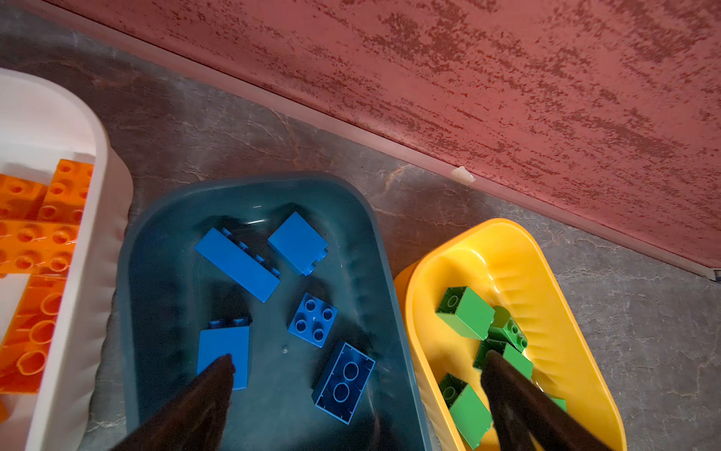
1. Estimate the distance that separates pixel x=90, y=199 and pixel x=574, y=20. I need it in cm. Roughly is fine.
32 centimeters.
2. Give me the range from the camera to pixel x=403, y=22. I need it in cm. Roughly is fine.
19 centimeters.
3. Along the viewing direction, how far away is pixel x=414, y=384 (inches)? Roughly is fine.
7 inches.
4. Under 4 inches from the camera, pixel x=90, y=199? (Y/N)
N.
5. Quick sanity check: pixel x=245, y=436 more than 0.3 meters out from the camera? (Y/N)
N.
